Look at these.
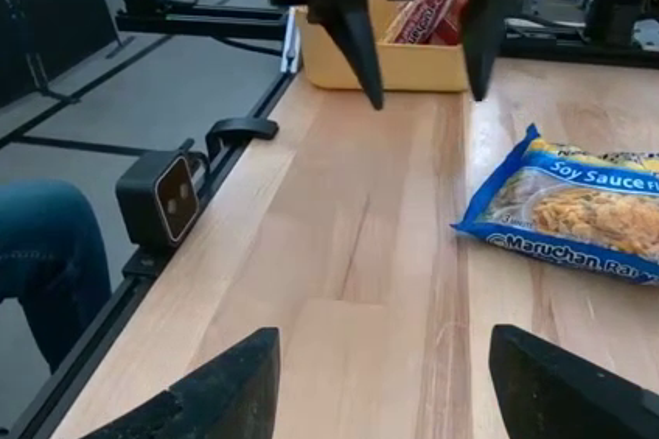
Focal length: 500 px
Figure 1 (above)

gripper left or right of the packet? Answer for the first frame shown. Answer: left
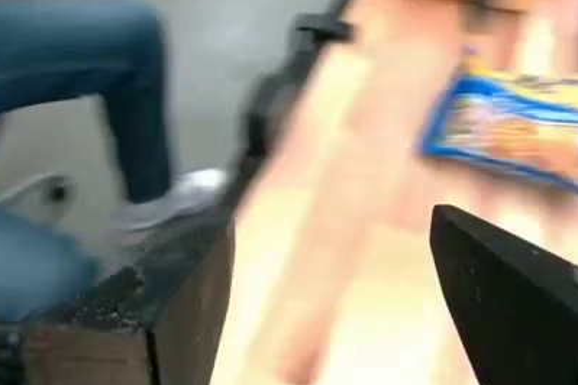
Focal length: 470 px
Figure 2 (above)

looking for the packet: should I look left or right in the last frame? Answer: right
